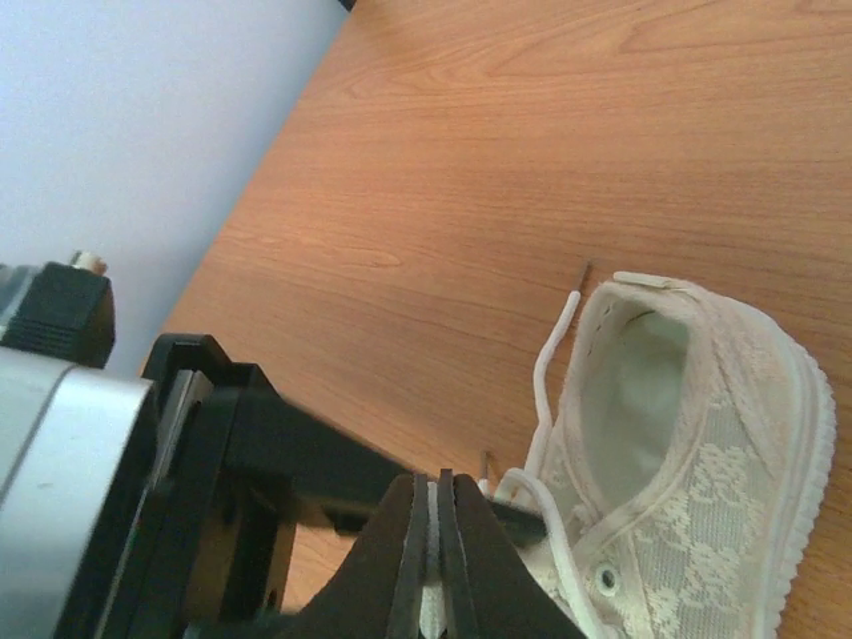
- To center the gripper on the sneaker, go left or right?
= right
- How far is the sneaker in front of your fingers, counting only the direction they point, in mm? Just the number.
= 36
